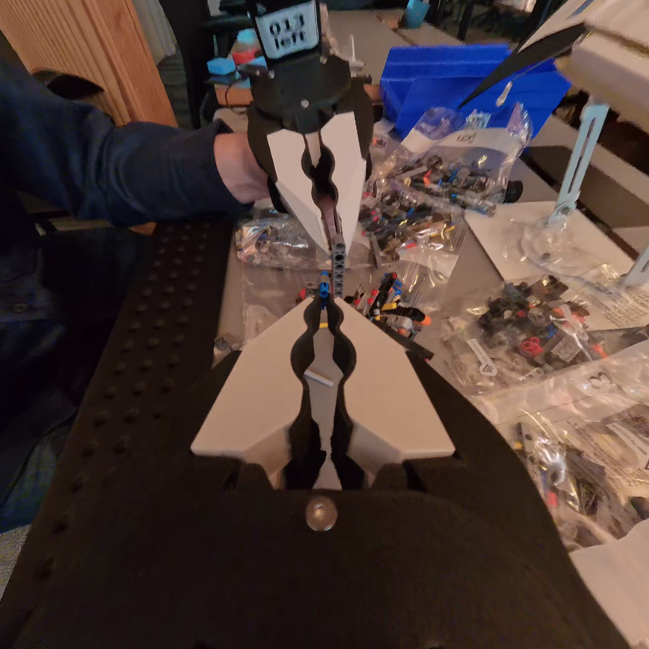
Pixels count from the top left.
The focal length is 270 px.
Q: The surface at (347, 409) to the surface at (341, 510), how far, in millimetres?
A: about 26 millimetres
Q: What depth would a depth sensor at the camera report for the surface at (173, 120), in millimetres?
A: about 688 millimetres
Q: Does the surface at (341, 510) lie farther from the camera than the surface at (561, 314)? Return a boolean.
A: false
